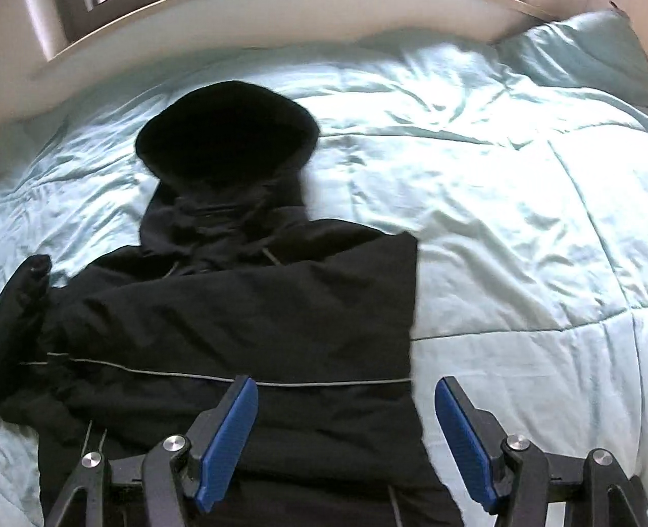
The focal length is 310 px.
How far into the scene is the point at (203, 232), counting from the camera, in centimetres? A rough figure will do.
37
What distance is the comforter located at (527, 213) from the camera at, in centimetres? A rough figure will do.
37
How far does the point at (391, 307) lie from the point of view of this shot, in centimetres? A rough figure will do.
32
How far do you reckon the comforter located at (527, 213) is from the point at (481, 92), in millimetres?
317
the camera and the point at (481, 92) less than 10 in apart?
No.
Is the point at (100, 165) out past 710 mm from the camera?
No.
